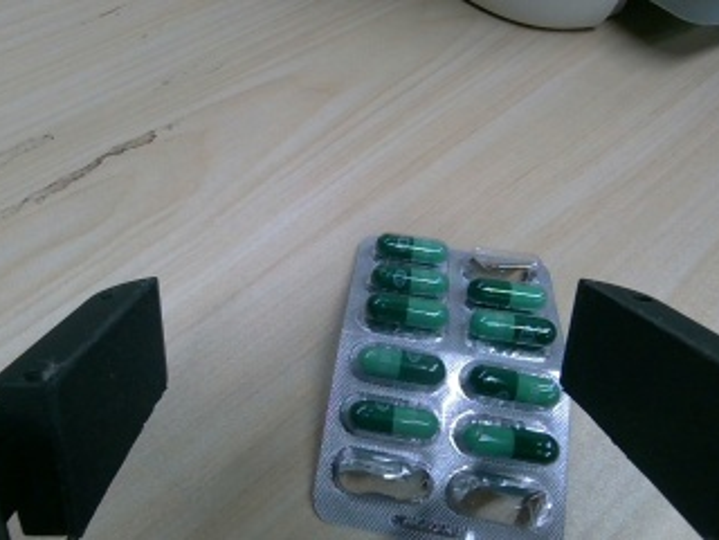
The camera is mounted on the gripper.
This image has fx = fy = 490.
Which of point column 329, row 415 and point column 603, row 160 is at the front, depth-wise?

point column 329, row 415

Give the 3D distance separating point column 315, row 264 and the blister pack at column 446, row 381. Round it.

roughly 2 inches

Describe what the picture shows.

A partly used silver blister pack of green capsules lies on a light wood-grain surface, with a black gripper jaw on either side and part of a pale object at the top edge.

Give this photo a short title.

Green capsules between gripper jaws

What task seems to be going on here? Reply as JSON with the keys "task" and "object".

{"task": "positioning the gripper, probably to pick something up", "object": "blister pack of capsules"}

